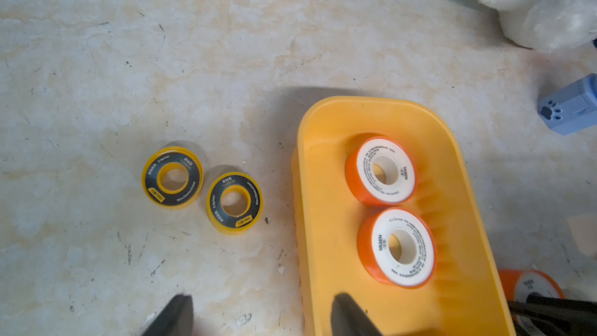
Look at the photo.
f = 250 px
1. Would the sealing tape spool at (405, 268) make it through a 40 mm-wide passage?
Nope
